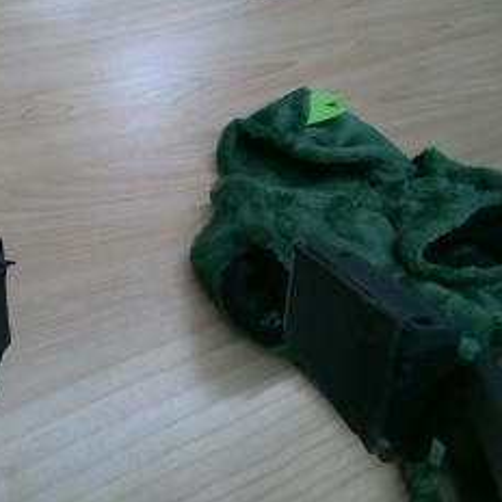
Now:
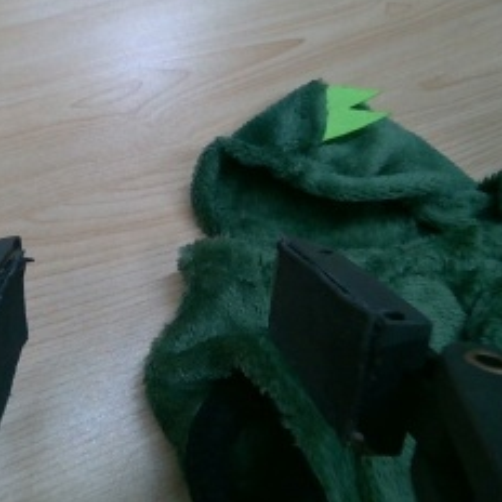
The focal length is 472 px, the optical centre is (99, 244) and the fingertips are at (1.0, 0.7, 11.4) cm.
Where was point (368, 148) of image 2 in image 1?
[337, 130]
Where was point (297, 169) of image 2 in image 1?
[289, 140]
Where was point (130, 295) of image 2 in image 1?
[178, 216]
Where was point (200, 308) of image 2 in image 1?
[226, 216]
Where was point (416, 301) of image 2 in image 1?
[364, 224]
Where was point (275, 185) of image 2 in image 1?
[274, 152]
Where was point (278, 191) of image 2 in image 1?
[275, 158]
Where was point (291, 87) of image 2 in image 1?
[285, 92]
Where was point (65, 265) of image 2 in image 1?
[132, 195]
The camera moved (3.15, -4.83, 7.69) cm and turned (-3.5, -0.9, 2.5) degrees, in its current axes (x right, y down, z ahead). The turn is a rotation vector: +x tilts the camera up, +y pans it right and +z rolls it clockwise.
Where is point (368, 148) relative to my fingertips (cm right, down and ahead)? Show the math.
Match in image 1: (337, 130)
Lens distortion: small
With the camera's turn undone = (337, 130) rotated by (3.5, 0.9, -2.5) degrees = (345, 87)
Parallax in y = 87 − 148 = -61 px
Pixels from centre = 87 − 244 = -157 px
Depth = (focal length × move down − pixels from centre × move ahead) ÷ parallax = (472 × (-4.83) − (-157) × 7.69) ÷ (-61) = (-2279.76 − (-1207.33)) ÷ (-61) = -1072.43 ÷ (-61) = 17.6 cm
Right of the camera = (x − centre x) × depth ÷ focal length = (368 − 99) × 17.6 ÷ 472 = 10.0 cm
Down from the camera = (y − centre y) × depth ÷ focal length = (148 − 244) × 17.6 ÷ 472 = -3.6 cm
Offset = (right, down, depth) − fingertips = (10.0, -3.6, 17.6) − (1.0, 0.7, 11.4) = (9.0, -4.3, 6.2) cm
Would closing now pinch that exact spot? no
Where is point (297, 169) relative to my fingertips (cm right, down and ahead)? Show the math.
Match in image 1: (289, 140)
Lens distortion: small
With the camera's turn undone = (289, 140) rotated by (3.5, 0.9, -2.5) degrees = (295, 100)
Parallax in y = 100 − 169 = -69 px
Pixels from centre = 100 − 244 = -144 px
Depth = (focal length × move down − pixels from centre × move ahead) ÷ parallax = (472 × (-4.83) − (-144) × 7.69) ÷ (-69) = (-2279.76 − (-1107.36)) ÷ (-69) = -1172.4 ÷ (-69) = 17.0 cm
Right of the camera = (x − centre x) × depth ÷ focal length = (297 − 99) × 17.0 ÷ 472 = 7.1 cm
Down from the camera = (y − centre y) × depth ÷ focal length = (169 − 244) × 17.0 ÷ 472 = -2.7 cm
Offset = (right, down, depth) − fingertips = (7.1, -2.7, 17.0) − (1.0, 0.7, 11.4) = (6.1, -3.4, 5.6) cm
Would closing now pinch that exact spot? no
